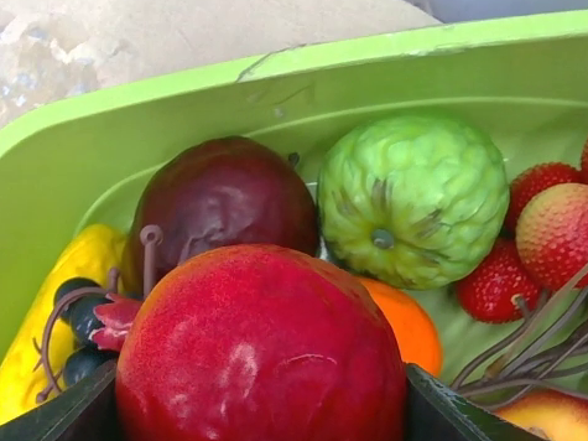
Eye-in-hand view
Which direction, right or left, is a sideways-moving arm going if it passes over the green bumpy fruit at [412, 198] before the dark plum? left
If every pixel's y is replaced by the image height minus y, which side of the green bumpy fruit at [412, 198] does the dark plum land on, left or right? left
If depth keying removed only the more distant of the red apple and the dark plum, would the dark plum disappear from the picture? yes
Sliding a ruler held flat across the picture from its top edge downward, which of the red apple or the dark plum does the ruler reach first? the dark plum
